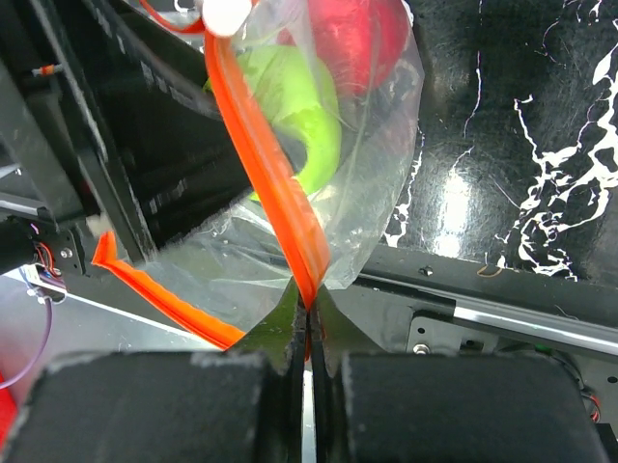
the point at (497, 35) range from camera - 9.3 in.
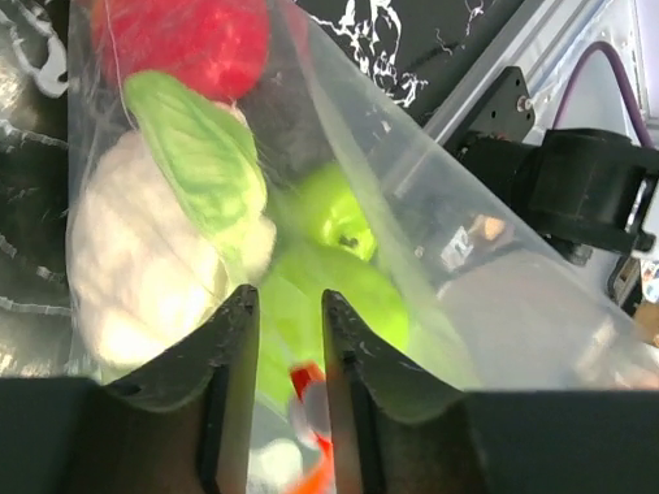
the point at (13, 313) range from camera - 9.7 in.
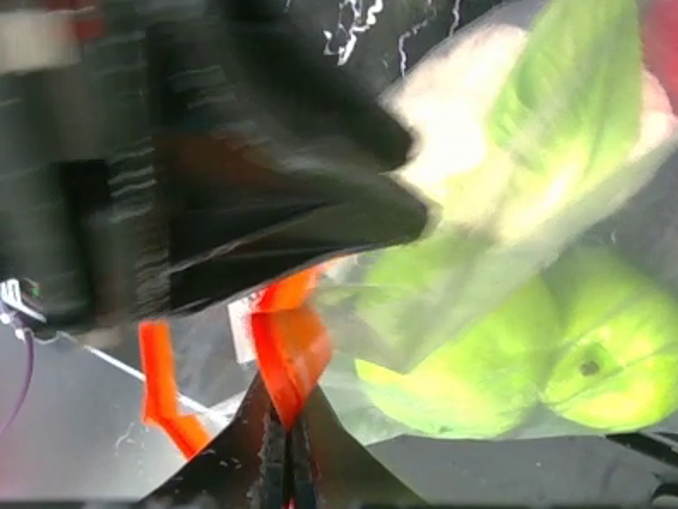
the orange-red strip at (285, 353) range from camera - 4.8 in.
